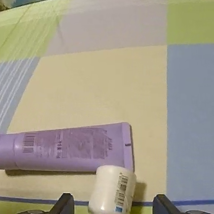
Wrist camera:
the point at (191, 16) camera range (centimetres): 31.7
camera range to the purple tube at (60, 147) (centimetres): 20.2
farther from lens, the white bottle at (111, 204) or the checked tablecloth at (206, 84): checked tablecloth
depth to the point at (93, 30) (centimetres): 33.3
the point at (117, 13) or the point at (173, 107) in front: point at (173, 107)
